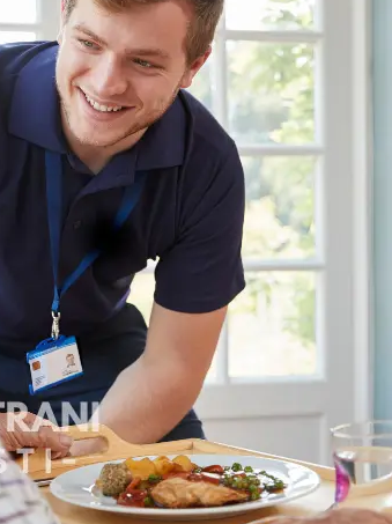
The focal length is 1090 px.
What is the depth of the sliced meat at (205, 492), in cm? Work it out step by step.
Edges: (150, 495), (247, 495)
Real span ≈ 11.2 cm
Span in pixels = 247 - 150 = 97 px
Depth = focal length × real span / span in pixels = 1090 × 11.2 / 97 = 125.9 cm
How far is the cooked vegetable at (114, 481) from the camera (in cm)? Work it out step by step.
Edges: (96, 479), (132, 479)
Real span ≈ 4.4 cm
Span in pixels = 132 - 96 = 36 px
Depth = focal length × real span / span in pixels = 1090 × 4.4 / 36 = 133.2 cm
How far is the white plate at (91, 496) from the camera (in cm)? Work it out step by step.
Edges: (50, 485), (318, 485)
Real span ≈ 32.7 cm
Span in pixels = 318 - 50 = 268 px
Depth = focal length × real span / span in pixels = 1090 × 32.7 / 268 = 133.0 cm
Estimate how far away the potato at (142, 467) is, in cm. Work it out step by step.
Edges: (127, 467), (156, 467)
Real span ≈ 3.6 cm
Span in pixels = 156 - 127 = 29 px
Depth = focal length × real span / span in pixels = 1090 × 3.6 / 29 = 135.3 cm
